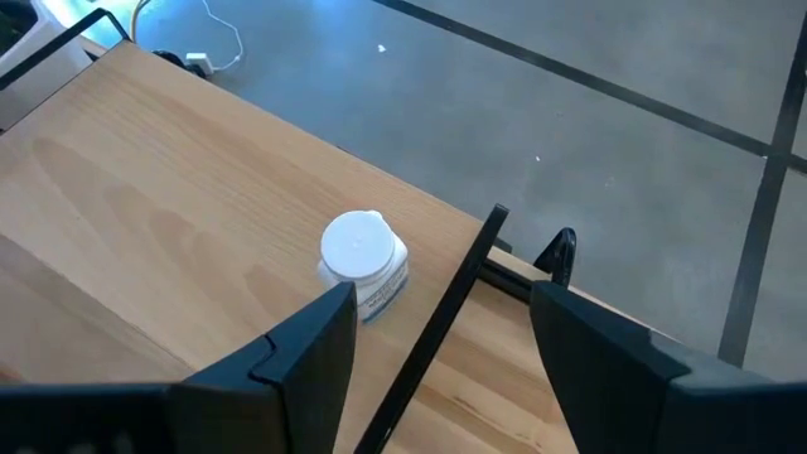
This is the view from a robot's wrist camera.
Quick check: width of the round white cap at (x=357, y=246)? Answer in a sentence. Measured across, the round white cap at (x=357, y=246) comes to 3.9 centimeters.
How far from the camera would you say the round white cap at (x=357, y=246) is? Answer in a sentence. From where the picture was taken, the round white cap at (x=357, y=246) is about 22.0 centimeters away.
